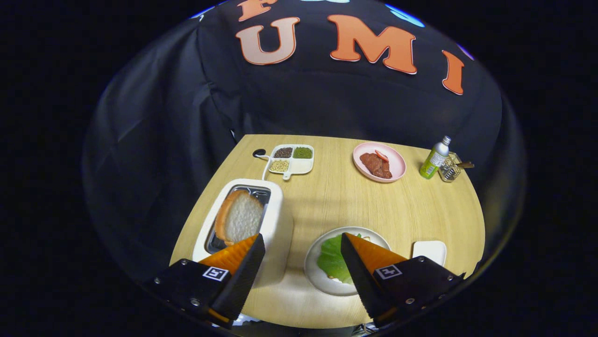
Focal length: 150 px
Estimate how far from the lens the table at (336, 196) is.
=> About 422 millimeters.
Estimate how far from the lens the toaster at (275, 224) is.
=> About 206 millimeters.
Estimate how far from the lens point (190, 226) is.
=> About 352 millimeters.
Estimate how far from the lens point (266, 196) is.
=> About 246 millimeters.
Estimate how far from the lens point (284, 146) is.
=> About 576 millimeters.
